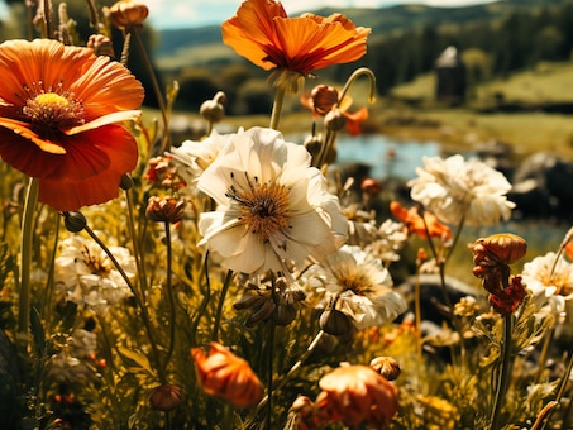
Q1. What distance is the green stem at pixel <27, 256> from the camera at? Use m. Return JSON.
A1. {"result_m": 0.416}

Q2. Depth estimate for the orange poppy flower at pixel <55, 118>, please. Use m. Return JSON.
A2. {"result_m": 0.360}

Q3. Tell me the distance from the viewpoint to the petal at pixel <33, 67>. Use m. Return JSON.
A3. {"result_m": 0.381}

